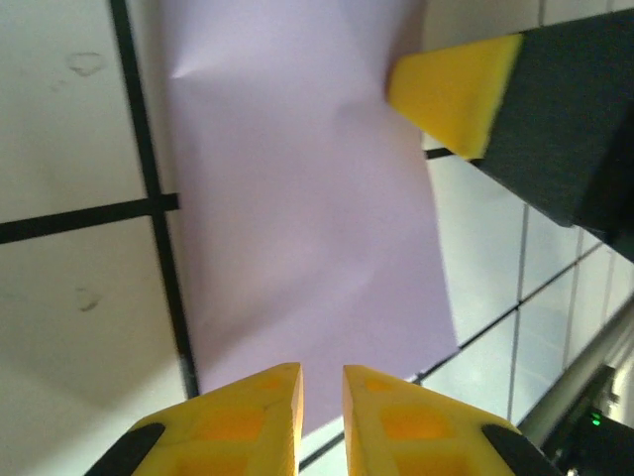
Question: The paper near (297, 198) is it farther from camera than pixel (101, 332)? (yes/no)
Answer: yes

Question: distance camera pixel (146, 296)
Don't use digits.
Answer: nine centimetres

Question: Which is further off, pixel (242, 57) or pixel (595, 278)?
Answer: pixel (595, 278)

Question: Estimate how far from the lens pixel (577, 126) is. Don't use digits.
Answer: ten centimetres

